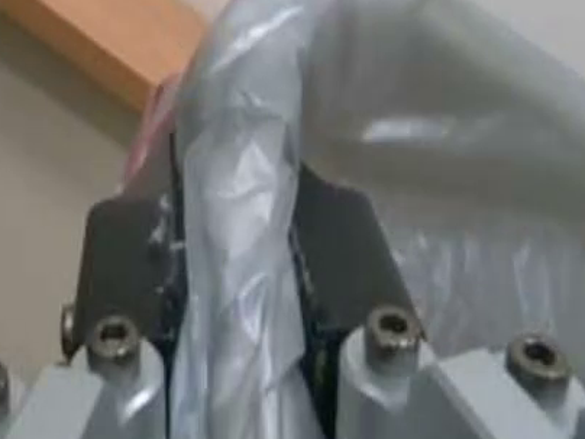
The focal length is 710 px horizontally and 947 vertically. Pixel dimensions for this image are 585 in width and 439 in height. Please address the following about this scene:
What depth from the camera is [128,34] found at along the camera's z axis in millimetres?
376

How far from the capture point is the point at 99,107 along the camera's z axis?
34.4 cm

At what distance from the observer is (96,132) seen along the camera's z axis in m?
0.348

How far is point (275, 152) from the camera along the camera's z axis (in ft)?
0.451

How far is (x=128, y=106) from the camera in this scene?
347mm

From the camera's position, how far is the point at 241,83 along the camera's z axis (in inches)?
5.77

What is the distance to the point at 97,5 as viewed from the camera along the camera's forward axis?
15.15 inches

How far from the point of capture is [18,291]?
0.367m

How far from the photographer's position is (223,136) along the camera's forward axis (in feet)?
0.455
